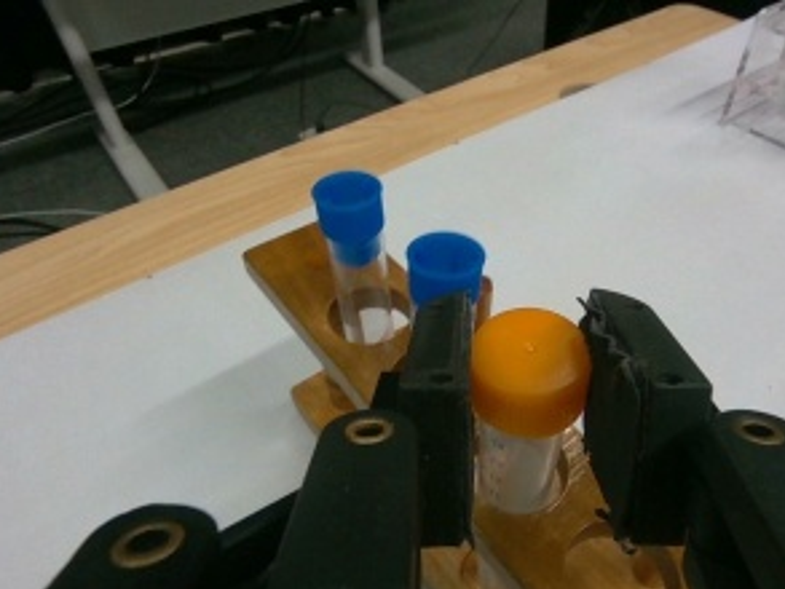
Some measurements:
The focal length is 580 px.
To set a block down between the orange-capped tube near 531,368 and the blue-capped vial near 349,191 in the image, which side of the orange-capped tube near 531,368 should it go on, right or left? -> left
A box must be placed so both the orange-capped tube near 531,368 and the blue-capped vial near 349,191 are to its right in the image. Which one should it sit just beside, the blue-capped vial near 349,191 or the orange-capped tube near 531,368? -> the blue-capped vial
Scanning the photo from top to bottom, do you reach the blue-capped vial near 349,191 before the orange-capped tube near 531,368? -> yes
